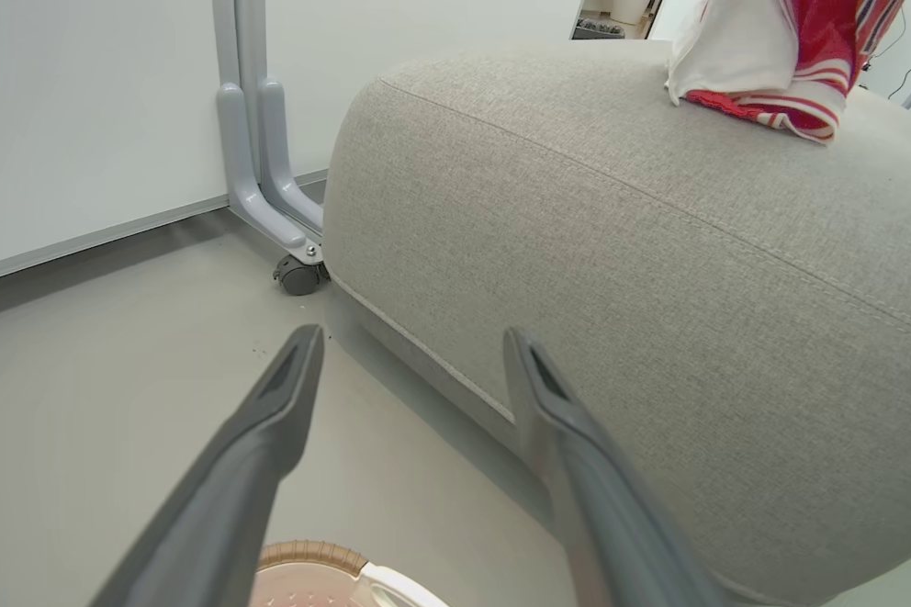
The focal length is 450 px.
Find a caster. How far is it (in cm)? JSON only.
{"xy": [296, 273], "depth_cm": 62.8}
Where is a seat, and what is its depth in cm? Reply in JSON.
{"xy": [637, 275], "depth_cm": 28.2}
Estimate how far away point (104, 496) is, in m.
0.404
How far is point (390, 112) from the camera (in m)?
0.390
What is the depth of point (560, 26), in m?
1.125
